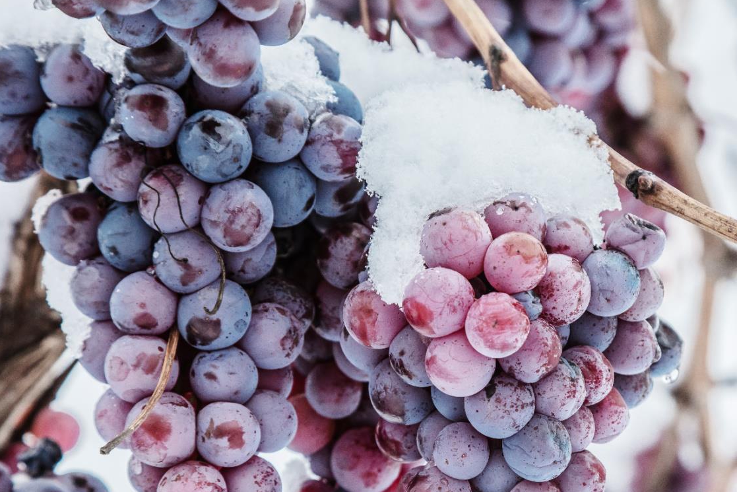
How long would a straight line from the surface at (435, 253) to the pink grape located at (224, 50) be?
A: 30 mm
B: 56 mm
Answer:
B
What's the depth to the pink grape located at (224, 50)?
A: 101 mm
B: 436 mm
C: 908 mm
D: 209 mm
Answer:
D
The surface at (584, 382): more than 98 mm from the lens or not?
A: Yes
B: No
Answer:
A
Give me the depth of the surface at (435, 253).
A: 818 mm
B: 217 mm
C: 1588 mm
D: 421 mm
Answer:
B
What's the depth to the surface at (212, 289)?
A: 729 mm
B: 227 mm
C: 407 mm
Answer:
B
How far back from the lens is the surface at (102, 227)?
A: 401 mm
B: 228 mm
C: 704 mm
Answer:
B
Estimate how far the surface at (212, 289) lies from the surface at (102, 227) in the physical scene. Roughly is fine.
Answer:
27 mm
